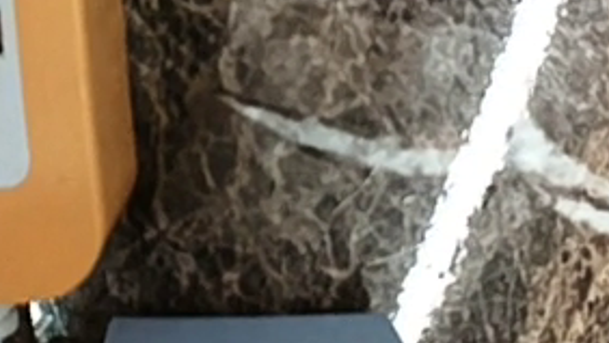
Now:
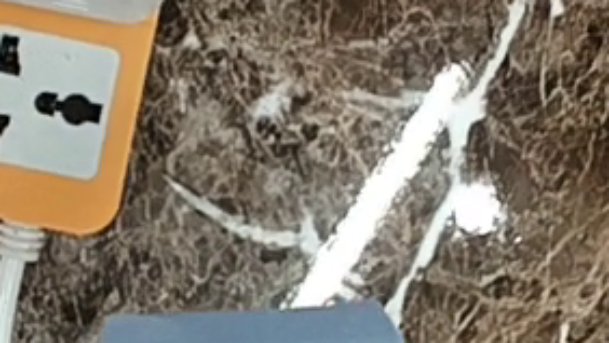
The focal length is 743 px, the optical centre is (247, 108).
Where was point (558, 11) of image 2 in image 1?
out of view
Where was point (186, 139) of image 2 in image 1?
[246, 14]
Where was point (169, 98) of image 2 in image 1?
out of view
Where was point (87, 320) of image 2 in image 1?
out of view
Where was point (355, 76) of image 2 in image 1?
out of view
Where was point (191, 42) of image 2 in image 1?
out of view
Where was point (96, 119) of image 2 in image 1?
out of view
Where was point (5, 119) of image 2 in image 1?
out of view
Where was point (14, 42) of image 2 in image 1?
out of view
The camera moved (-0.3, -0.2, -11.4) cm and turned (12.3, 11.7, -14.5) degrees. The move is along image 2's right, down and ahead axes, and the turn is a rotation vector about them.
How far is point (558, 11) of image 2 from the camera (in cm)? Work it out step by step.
In image 1: out of view, so can't triangulate
Depth ≈ 25.3 cm
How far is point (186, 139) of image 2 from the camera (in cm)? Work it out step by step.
In image 1: (246, 14)
Lens distortion: small
Without the rotation = (246, 14) rotated by (-12.3, -11.7, 14.5) degrees = (97, 156)
Shift in x = 97 - 186 = -89 px
Pixels from centre = 97 - 247 = -150 px
Depth = (focal length × move right - pixels from centre × move ahead) / shift = (743 × (-0.3) - (-150) × (-11.4)) / (-89) = (-222.9 - 1710) / (-89) = -1932.9 / (-89) = 21.7 cm
